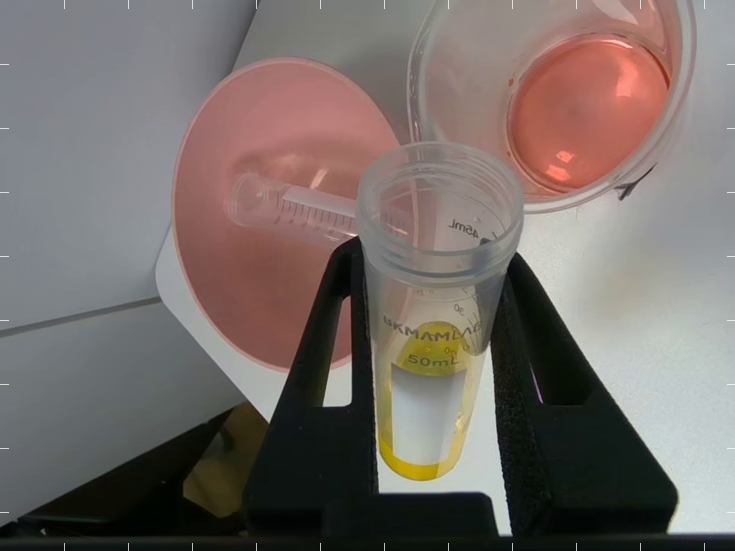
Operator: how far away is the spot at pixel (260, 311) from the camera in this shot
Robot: 28.6 centimetres
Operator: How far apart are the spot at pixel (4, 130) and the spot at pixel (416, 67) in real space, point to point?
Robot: 22.2 centimetres
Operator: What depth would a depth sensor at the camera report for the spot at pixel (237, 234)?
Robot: 29.9 centimetres
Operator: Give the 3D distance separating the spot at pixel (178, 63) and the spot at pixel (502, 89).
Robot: 19.8 centimetres
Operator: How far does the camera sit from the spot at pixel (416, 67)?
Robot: 16.1 centimetres
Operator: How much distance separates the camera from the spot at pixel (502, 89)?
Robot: 23.4 centimetres
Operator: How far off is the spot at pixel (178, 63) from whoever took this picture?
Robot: 30.5 centimetres
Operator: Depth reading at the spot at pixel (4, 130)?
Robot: 25.5 centimetres
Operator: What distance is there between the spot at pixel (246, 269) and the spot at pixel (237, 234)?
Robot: 2.2 centimetres
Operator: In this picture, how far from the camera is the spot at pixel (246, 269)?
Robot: 29.7 centimetres
